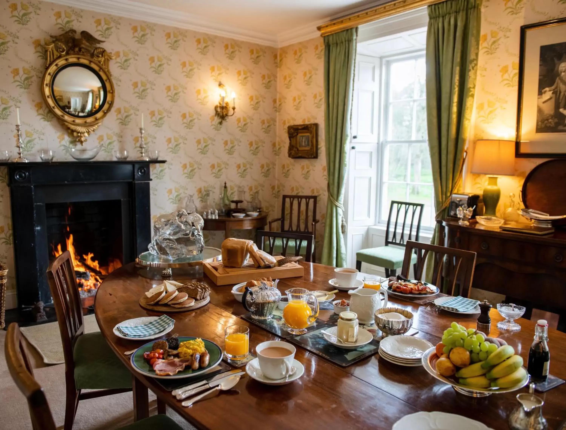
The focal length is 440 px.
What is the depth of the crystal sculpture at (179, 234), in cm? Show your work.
Opposite edges: (148, 245), (204, 245)
True size parallel to the image plane ≈ 31.6 cm
Size in the image = 204 − 148 = 56 px
Depth = focal length × true size ÷ size in the image = 440 × 31.6 ÷ 56 = 248.3 cm
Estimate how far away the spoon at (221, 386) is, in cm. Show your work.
Opposite edges: (182, 406), (243, 373)
True size parallel to the image plane ≈ 19.7 cm
Size in the image = √((243 − 182)² + (406 − 373)²) = 69 px
Depth = focal length × true size ÷ size in the image = 440 × 19.7 ÷ 69 = 125.6 cm
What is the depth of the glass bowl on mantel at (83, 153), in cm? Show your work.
Opposite edges: (69, 153), (100, 150)
True size parallel to the image plane ≈ 28.1 cm
Size in the image = √((100 − 69)² + (153 − 150)²) = 31 px
Depth = focal length × true size ÷ size in the image = 440 × 28.1 ÷ 31 = 398.8 cm
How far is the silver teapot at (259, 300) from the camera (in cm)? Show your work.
Opposite edges: (242, 298), (281, 298)
True size parallel to the image plane ≈ 15.5 cm
Size in the image = 281 − 242 = 39 px
Depth = focal length × true size ÷ size in the image = 440 × 15.5 ÷ 39 = 174.9 cm
